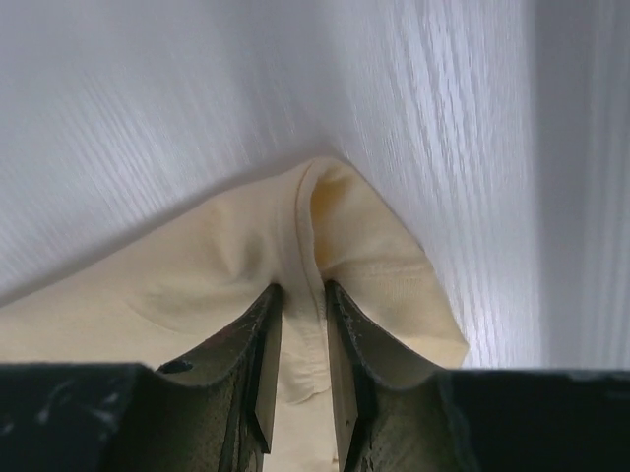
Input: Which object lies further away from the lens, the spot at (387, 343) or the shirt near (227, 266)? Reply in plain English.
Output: The shirt near (227, 266) is the farther one.
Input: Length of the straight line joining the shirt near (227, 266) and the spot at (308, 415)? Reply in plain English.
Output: Somewhere around 0.094 m.
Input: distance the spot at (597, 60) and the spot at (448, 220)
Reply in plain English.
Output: I get 0.059 m.
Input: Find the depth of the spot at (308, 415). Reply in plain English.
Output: Around 0.188 m.
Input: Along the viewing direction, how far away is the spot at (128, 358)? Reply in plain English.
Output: 0.171 m, roughly.
